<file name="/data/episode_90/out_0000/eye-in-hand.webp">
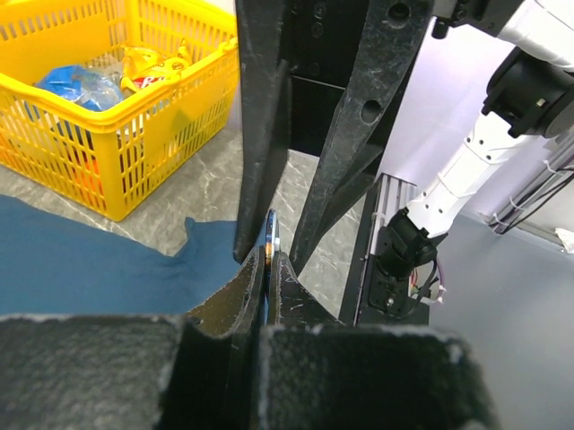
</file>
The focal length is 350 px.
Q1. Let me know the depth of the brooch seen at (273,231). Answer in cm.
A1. Approx. 15.1 cm

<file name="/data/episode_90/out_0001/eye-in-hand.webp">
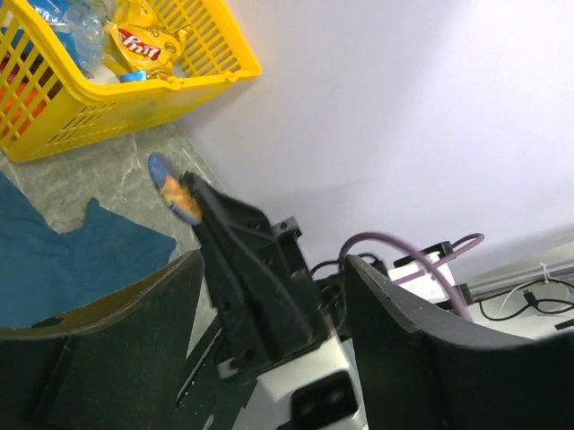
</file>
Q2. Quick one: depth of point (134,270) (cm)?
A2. Approx. 58.5 cm

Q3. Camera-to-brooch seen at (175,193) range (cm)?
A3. Approx. 18.2 cm

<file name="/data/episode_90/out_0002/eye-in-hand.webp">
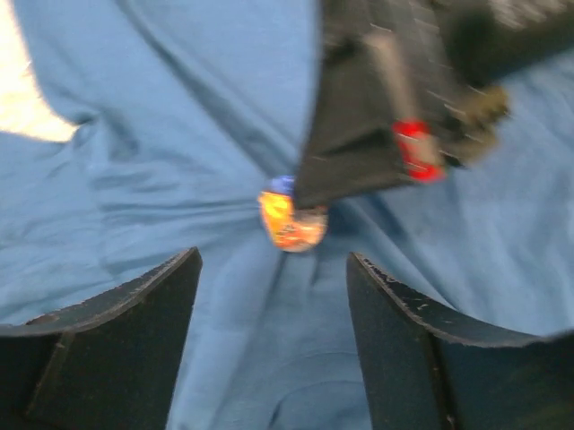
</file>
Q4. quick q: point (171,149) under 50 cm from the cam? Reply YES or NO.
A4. YES

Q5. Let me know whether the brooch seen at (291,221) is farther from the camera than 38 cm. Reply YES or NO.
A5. NO

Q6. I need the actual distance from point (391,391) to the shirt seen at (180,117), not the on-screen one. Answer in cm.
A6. Approx. 23.0 cm

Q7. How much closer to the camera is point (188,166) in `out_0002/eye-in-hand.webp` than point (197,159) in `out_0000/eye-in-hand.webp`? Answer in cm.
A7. 50.4 cm

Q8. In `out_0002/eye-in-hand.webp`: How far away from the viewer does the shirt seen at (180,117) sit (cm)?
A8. Approx. 25.6 cm

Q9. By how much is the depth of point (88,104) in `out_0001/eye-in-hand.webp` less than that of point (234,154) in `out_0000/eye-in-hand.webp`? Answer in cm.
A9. 42.1 cm

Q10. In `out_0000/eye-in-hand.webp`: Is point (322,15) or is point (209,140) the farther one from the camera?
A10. Point (209,140)

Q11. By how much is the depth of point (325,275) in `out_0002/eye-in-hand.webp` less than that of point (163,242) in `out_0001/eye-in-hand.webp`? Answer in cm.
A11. 40.9 cm

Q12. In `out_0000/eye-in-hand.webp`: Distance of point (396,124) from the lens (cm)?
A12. Approx. 78.4 cm

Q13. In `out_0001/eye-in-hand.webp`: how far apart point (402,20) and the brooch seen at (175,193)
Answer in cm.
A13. Approx. 62.9 cm

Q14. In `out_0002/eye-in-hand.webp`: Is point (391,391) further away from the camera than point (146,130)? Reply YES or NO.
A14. NO

